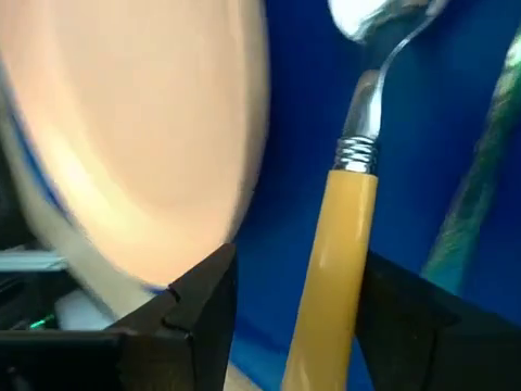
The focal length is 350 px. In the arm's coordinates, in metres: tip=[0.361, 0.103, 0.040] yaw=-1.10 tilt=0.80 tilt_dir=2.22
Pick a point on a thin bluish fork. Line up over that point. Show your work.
Thin bluish fork: pixel (494, 141)
Going straight down, the gripper lands at: (367, 207)
Gap right in the image ≈ 0.034 m
Gap up in the image ≈ 0.034 m
Image right, in the arm's axes = (cos(yaw), sin(yaw)) = (cos(-1.10), sin(-1.10)) = (0.454, -0.891)
Image up, in the arm's axes = (-sin(yaw), cos(yaw)) = (0.891, 0.454)
Move = gap right * image right + gap up * image up = 0.034 * (0.454, -0.891) + 0.034 * (0.891, 0.454) = (0.046, -0.015) m
New position = tip + move = (0.361, 0.103) + (0.046, -0.015) = (0.407, 0.088) m
Length of the move = sqrt(0.046^2 + (-0.015)^2) = 0.048 m
Lined up before the move (within 0.02 m)? 0.048 >= 0.02, so no
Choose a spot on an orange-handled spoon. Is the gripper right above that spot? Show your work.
Orange-handled spoon: pixel (345, 234)
Going straight down, the gripper lands at: (367, 207)
Gap right in the image ≈ 0.020 m (as if seen from straight overhead; perspective puts the point's pixel left of the landing spot)
Gap up in the image ≈ 0.019 m (as if seen from straight overhead; perspective puts the point's pixel below the landing spot)
Image right, in the arm's axes = (cos(yaw), sin(yaw)) = (cos(-1.10), sin(-1.10)) = (0.454, -0.891)
Image up, in the arm's axes = (-sin(yaw), cos(yaw)) = (0.891, 0.454)
Move = gap right * image right + gap up * image up = 0.020 * (0.454, -0.891) + 0.019 * (0.891, 0.454) = (0.026, -0.009) m
New position = tip + move = (0.361, 0.103) + (0.026, -0.009) = (0.387, 0.094) m
Length of the move = sqrt(0.026^2 + (-0.009)^2) = 0.028 m
Lined up (within 0.02 m)? 0.028 >= 0.02, so no
